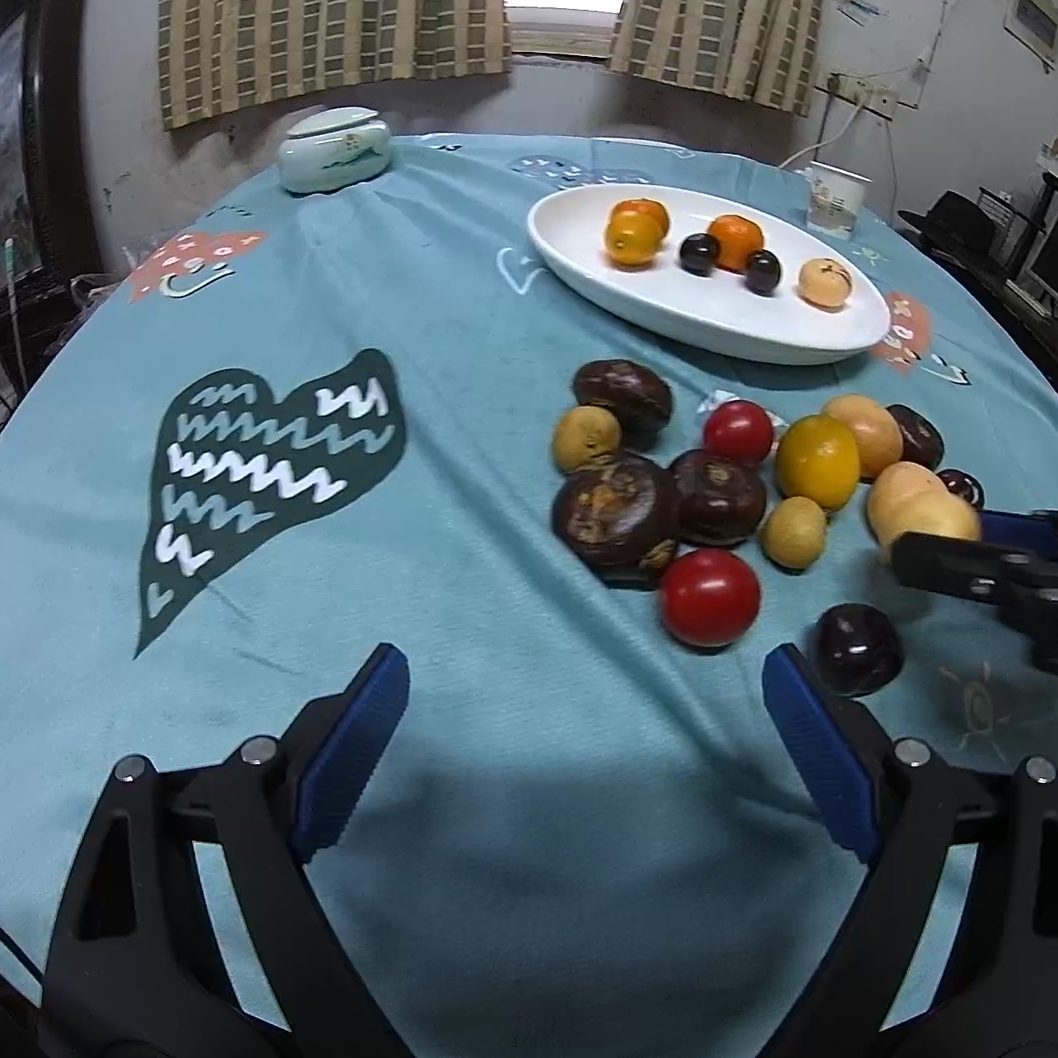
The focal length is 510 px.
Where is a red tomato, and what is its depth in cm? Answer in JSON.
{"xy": [709, 587], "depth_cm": 14.8}
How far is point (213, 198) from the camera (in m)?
0.857
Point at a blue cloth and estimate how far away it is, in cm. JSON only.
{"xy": [585, 855], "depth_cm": 11.6}
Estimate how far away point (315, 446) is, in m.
0.196
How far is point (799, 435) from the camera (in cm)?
19.1
